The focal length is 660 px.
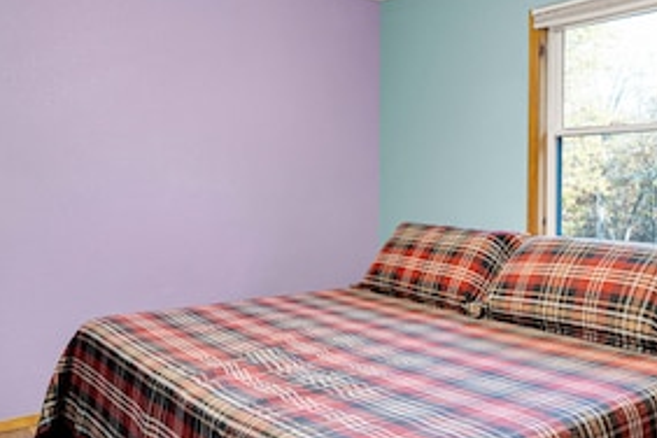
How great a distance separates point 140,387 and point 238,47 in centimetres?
226

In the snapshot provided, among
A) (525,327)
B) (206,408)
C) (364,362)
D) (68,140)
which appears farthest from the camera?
(68,140)

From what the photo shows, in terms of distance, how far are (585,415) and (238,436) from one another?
2.80 feet

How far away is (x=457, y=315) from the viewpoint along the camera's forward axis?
2.78 m

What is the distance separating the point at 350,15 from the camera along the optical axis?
4.24m

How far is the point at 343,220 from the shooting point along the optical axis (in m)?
4.31

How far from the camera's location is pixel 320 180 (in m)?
4.17

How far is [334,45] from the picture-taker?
416cm

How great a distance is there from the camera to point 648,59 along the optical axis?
3032 millimetres

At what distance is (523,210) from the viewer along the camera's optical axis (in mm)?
3507

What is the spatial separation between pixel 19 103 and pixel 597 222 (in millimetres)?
2843

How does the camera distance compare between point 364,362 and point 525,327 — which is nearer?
point 364,362

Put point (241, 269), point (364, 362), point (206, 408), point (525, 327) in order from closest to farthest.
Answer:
point (206, 408) → point (364, 362) → point (525, 327) → point (241, 269)

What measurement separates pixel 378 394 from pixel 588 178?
2.04 m

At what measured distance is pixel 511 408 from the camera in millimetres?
1687

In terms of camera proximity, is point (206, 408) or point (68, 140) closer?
point (206, 408)

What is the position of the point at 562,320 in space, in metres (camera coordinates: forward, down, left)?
(2.44, 0.37, -0.87)

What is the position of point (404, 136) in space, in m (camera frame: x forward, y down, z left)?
(4.24, -0.54, -0.49)

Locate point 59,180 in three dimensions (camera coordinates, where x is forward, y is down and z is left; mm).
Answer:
(3180, -191, 1296)

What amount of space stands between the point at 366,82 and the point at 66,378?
269 cm

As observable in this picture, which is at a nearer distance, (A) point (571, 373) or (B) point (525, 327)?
(A) point (571, 373)

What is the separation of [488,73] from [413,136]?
68 cm

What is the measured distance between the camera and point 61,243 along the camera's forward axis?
3207 millimetres
